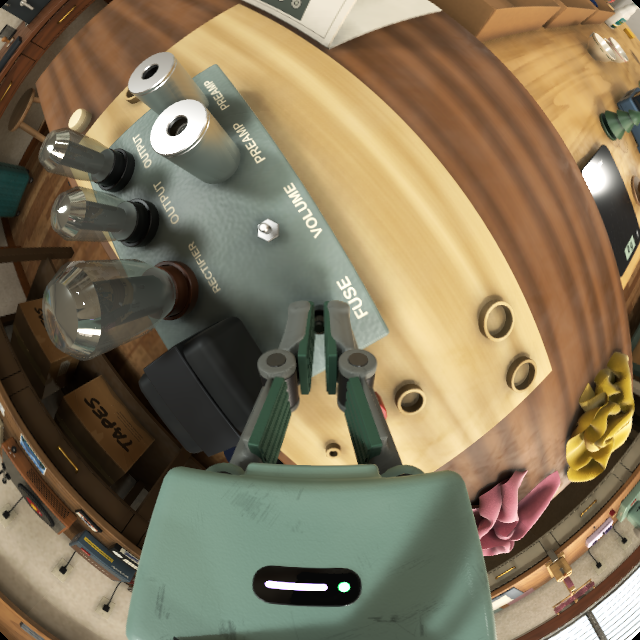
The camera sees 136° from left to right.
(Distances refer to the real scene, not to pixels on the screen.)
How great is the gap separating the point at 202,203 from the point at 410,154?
0.565 ft

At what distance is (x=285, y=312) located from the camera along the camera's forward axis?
17.5cm

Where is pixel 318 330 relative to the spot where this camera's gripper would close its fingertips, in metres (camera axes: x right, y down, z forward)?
(0.000, -0.002, 0.005)

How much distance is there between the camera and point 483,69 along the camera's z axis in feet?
0.56

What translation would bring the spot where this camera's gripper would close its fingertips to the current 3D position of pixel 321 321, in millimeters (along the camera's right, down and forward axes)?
(1, -7, 8)

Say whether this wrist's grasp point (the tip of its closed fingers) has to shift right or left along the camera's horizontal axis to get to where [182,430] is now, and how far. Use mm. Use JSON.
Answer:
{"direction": "left", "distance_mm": 78}

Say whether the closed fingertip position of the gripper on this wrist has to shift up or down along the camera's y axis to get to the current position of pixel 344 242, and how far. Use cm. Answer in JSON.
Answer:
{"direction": "up", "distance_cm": 7.0}

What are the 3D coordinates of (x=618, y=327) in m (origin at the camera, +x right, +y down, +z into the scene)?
(0.455, 0.011, 0.227)

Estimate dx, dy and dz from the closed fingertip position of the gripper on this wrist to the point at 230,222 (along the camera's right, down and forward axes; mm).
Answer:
(-59, -72, 28)

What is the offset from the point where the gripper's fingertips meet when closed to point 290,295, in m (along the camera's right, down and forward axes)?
(-0.019, -0.024, 0.037)

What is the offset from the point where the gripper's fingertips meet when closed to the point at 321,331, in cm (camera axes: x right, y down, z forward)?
(0.1, -0.2, 0.5)

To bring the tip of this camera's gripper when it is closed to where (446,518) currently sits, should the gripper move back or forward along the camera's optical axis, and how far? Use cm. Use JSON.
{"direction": "back", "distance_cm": 9.7}

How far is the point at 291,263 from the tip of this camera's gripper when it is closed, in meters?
0.06

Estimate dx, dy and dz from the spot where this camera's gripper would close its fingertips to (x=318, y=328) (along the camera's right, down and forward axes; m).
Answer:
(0.000, -0.003, 0.004)

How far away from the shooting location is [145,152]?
15.2 cm

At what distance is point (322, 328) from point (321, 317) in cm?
1.7

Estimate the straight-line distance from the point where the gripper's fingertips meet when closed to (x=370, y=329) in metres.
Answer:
0.05

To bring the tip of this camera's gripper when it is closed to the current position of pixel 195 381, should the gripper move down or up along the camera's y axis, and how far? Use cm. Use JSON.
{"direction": "down", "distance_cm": 2.3}

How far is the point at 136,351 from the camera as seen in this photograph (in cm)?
118.4
